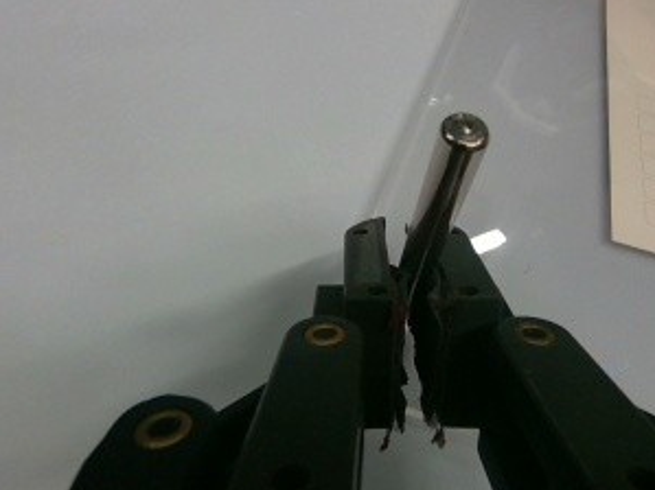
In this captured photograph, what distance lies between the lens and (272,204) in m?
0.134

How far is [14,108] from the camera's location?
0.493 feet

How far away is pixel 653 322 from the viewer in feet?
0.390

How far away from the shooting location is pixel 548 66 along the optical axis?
17.5cm

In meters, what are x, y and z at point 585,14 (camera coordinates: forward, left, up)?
(0.198, -0.112, 0.100)

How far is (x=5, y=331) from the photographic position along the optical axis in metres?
0.112

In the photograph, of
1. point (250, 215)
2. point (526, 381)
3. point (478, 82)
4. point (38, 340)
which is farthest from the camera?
point (478, 82)

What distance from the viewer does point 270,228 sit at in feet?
0.427

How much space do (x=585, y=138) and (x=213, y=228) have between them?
4.91 inches

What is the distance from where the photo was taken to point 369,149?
14.8cm

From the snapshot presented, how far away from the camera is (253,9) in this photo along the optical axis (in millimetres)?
184

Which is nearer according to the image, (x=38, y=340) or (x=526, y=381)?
(x=526, y=381)

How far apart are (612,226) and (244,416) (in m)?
0.122

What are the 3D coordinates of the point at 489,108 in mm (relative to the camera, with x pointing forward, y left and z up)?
(160, -56, 47)

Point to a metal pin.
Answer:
(445, 195)

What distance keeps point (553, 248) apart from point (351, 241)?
68 mm

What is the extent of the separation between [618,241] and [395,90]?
0.086m

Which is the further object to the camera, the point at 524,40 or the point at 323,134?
the point at 524,40
